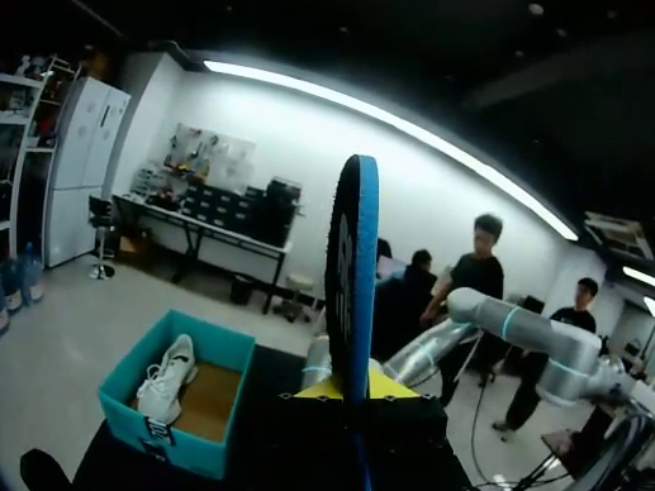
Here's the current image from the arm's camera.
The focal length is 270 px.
Estimate the real-world distance between the spot at (501, 139) and the spot at (156, 161). In feet, please.
Answer:
about 14.7 ft
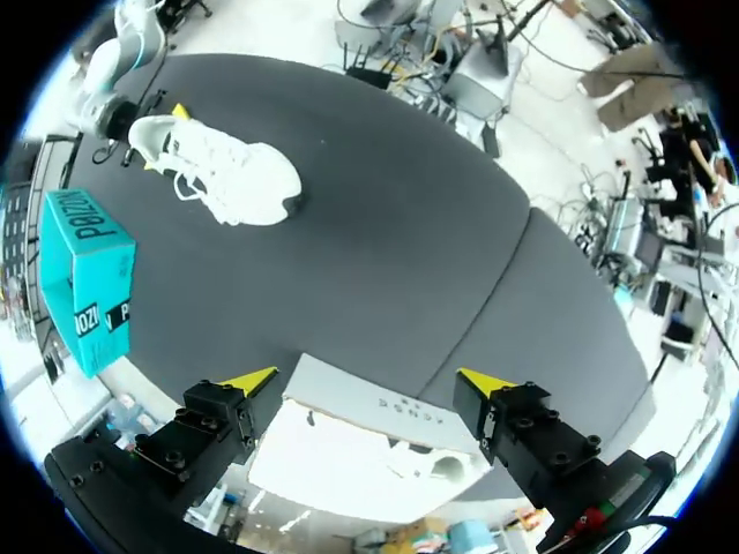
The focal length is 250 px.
Estimate the real-world distance between the shoe at (218, 172) and the white box at (345, 444). In feet, please.
Answer:
about 1.2 ft
